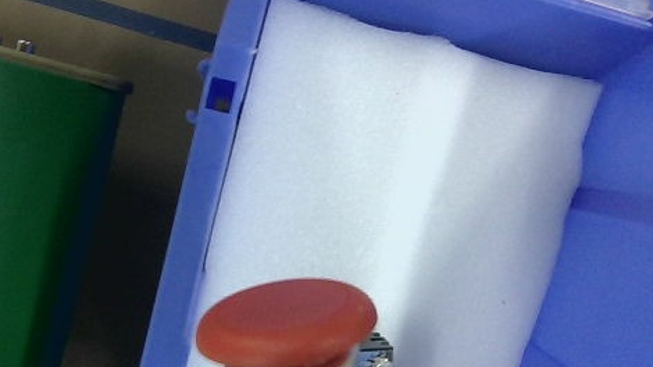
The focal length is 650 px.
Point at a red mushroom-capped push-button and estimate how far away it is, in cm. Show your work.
Pixel: (288, 331)
Edge pixels: (197, 338), (373, 326)
Size in the image = sqrt((373 - 197)^2 + (338 - 326)^2) = 176 px
Actual size ≈ 4.1 cm
Distance from the camera = focal length * actual size / size in the image = 650 * 4.1 / 176 = 15.1 cm
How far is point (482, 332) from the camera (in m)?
0.332
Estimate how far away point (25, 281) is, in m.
0.272
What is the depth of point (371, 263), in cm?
32.5
